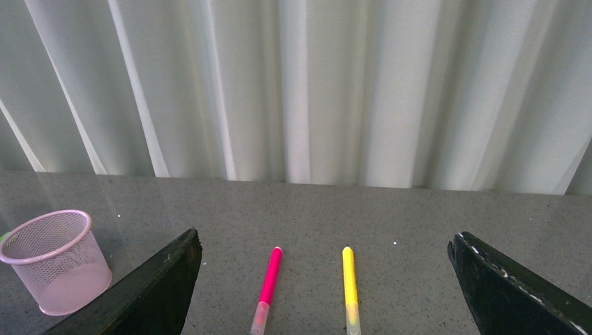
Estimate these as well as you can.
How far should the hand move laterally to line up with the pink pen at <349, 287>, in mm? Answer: right 56 mm
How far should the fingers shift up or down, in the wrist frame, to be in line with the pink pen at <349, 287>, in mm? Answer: down 262 mm
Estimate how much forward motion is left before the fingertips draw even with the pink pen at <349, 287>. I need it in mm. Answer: 197 mm
